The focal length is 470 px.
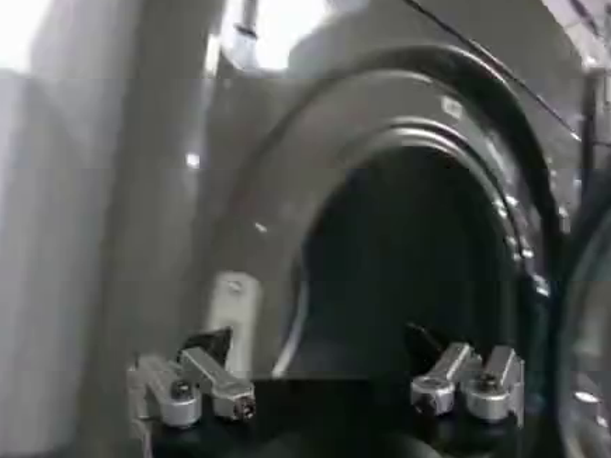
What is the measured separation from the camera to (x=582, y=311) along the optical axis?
2.055ft

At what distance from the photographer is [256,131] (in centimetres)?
33.8

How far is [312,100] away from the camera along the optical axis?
14.64 inches

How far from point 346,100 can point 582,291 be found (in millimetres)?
456

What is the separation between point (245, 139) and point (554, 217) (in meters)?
0.488

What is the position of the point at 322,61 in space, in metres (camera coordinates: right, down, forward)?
(0.014, -0.134, 0.370)

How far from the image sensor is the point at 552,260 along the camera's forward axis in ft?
2.121

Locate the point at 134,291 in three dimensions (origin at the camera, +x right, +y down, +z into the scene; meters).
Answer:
(-0.110, 0.040, 0.297)

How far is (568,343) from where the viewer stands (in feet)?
2.032

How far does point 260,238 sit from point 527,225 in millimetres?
422

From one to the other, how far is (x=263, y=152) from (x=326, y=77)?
0.087 m

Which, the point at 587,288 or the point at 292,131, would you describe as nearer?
the point at 292,131

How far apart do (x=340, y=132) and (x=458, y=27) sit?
8.79 inches

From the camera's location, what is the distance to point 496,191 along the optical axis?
56.4 centimetres

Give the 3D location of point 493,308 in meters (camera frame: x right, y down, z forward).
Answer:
(0.247, 0.104, 0.608)

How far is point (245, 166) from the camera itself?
1.095ft

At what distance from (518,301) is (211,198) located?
0.470m

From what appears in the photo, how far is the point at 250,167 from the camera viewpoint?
0.338m

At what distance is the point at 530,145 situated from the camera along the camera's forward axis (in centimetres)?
57.0

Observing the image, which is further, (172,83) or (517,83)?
(517,83)
